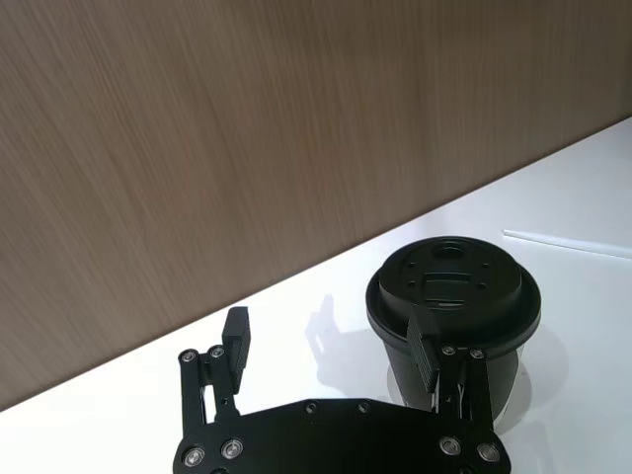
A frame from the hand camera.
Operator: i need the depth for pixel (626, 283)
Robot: Approx. 31.4 centimetres.
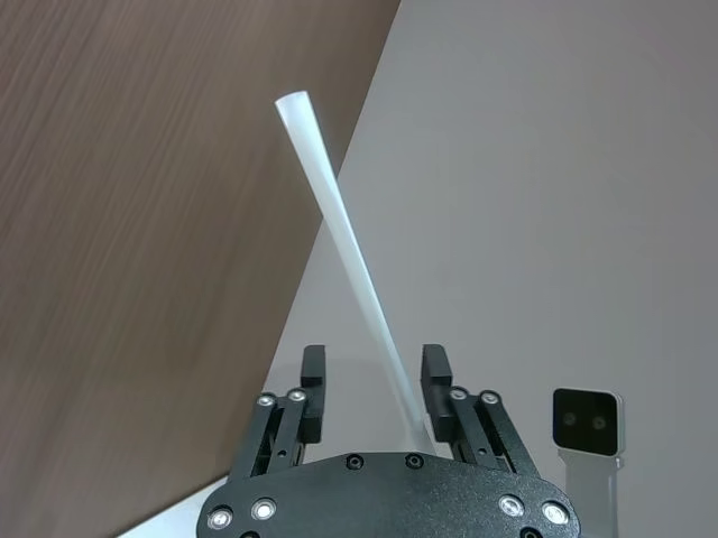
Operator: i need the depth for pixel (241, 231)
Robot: Approx. 54.3 centimetres.
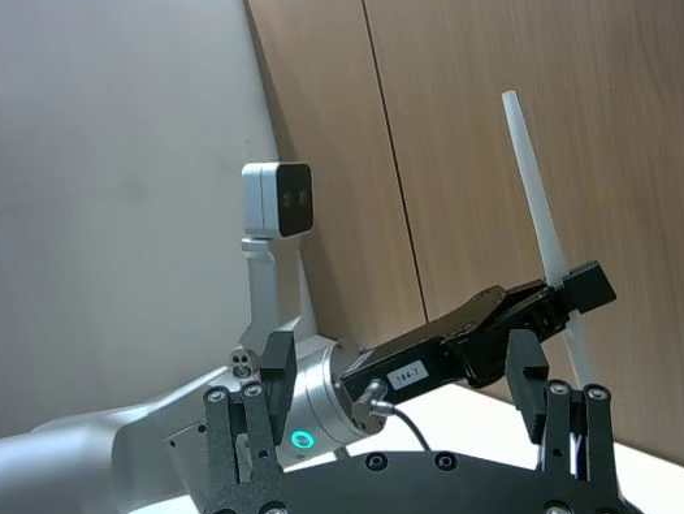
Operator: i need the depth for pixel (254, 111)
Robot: Approx. 92.8 centimetres.
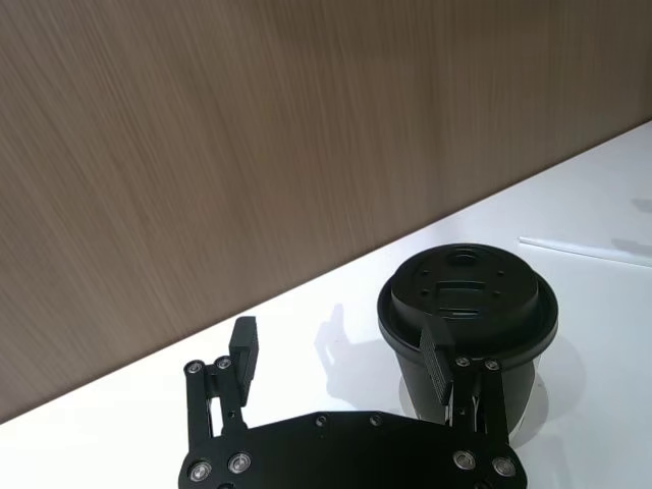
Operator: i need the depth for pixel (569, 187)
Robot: Approx. 47.9 centimetres.
